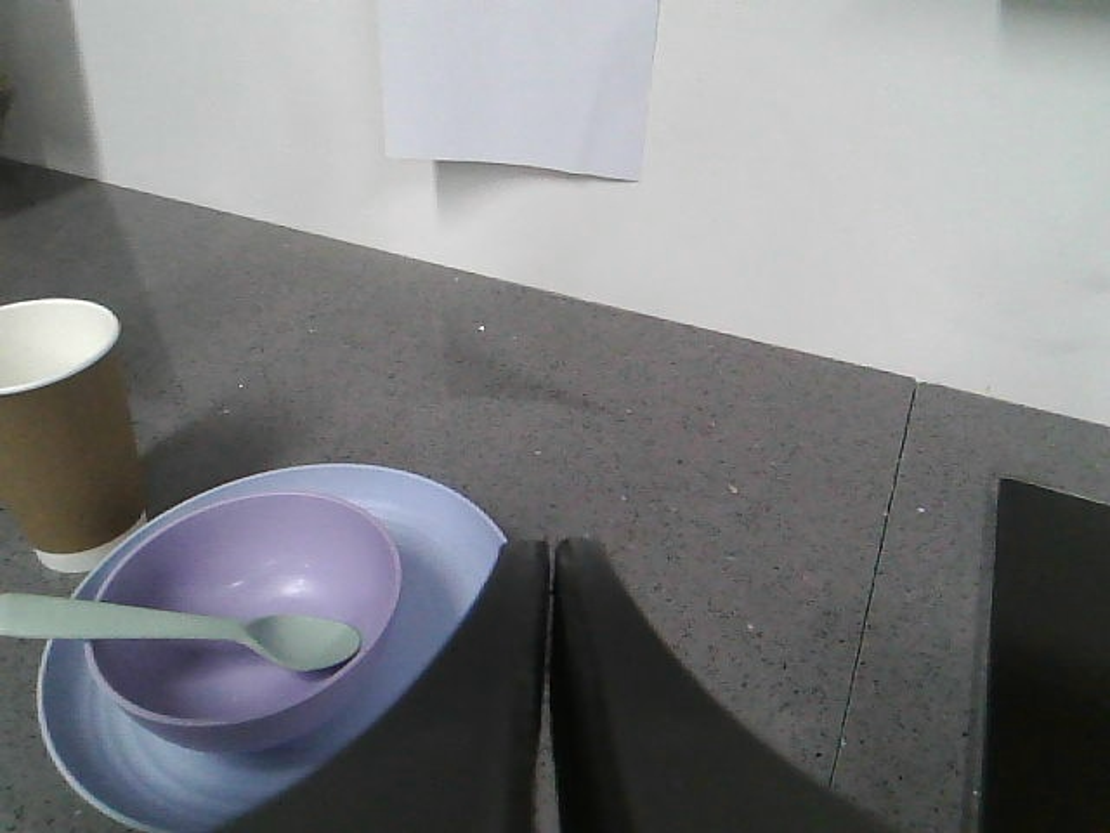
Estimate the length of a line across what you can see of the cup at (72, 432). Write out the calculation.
Actual span ≈ 14.4 cm
Edges: (72, 299), (72, 571)
Span in pixels = 571 - 299 = 272 px
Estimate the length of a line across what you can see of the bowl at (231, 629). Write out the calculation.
Actual span ≈ 12.9 cm
Edges: (178, 742), (297, 493)
Span in pixels = √((297 - 178)² + (742 - 493)²) = 276 px
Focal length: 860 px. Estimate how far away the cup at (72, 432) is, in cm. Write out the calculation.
Distance = focal length · actual span / span in pixels = 860 · 14.4 / 272 = 45.5 cm
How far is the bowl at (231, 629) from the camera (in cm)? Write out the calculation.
Distance = focal length · actual span / span in pixels = 860 · 12.9 / 276 = 40.2 cm
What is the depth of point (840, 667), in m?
0.427
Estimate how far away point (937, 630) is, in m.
0.447
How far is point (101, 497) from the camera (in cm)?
44.7
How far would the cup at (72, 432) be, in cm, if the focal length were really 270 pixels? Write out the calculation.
Distance = focal length · actual span / span in pixels = 270 · 14.4 / 272 = 14.3 cm
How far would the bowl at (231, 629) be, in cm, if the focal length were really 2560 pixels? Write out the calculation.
Distance = focal length · actual span / span in pixels = 2560 · 12.9 / 276 = 119.7 cm
